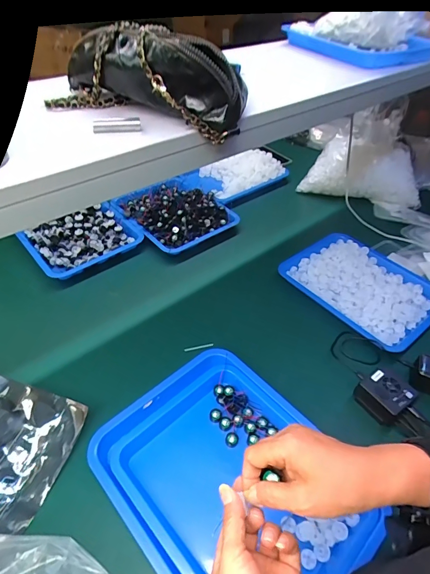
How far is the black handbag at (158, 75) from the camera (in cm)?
41.4
